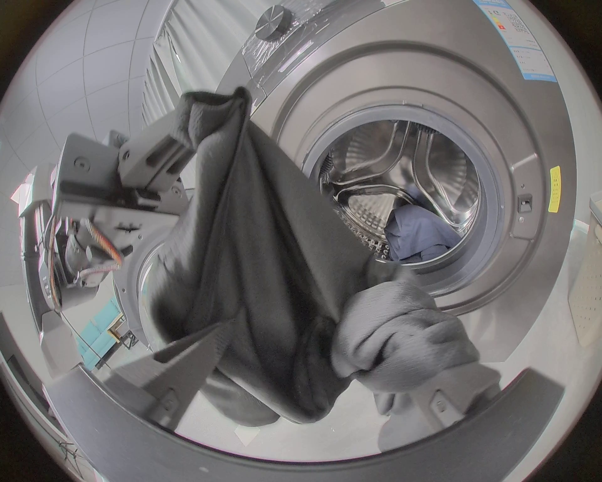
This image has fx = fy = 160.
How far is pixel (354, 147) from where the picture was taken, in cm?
44.6
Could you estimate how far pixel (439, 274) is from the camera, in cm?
23.3
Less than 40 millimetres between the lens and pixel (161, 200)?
Nope.
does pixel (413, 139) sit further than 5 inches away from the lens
Yep.
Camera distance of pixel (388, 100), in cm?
13.3
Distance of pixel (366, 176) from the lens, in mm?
468
